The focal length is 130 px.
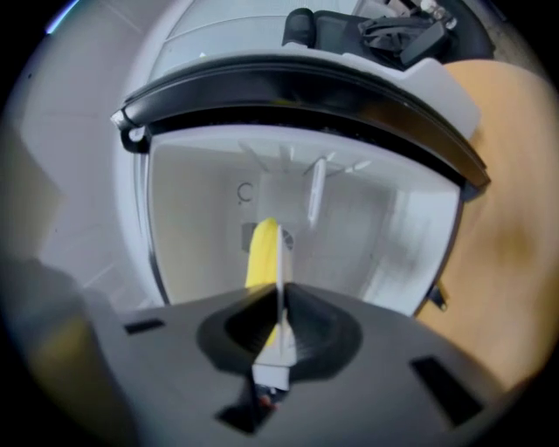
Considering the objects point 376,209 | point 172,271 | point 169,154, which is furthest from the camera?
point 376,209

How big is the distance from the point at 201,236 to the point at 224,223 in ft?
0.323

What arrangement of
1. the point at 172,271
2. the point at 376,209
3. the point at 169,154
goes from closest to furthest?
1. the point at 169,154
2. the point at 172,271
3. the point at 376,209

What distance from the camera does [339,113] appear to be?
0.072m

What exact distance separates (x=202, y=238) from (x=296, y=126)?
0.228m

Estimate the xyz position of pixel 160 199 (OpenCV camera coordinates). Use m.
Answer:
(-0.144, -0.026, 0.123)

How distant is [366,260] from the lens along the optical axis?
0.310 meters

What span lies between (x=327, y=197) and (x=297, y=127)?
0.750 feet

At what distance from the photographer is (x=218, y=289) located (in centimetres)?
28.4

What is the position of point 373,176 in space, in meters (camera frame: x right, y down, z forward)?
(0.130, -0.063, 0.159)

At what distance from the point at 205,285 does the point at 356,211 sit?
0.381 m

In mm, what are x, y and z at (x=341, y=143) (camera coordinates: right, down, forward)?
(50, -66, 96)

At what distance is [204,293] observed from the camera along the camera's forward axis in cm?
22.7

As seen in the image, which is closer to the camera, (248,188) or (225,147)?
(225,147)

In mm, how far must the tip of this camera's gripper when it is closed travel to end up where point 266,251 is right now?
42

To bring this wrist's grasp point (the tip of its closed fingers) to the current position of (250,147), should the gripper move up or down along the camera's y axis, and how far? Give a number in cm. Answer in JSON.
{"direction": "up", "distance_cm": 12.6}

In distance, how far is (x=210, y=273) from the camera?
25.1cm

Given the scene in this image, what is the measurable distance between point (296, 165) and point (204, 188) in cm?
15.8

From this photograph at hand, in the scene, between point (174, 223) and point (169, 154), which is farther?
point (174, 223)

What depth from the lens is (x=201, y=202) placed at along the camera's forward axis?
0.202m

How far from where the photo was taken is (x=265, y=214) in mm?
318

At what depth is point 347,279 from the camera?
35.0 centimetres

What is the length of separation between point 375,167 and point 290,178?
7.66 inches

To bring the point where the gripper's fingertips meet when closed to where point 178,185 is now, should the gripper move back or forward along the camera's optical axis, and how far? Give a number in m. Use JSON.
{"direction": "forward", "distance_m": 0.040}

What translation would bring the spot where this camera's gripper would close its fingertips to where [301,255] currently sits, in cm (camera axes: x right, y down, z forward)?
(6.0, 3.8, 23.4)

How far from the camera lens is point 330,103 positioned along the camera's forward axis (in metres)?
0.066

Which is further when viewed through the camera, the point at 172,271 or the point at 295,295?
the point at 172,271
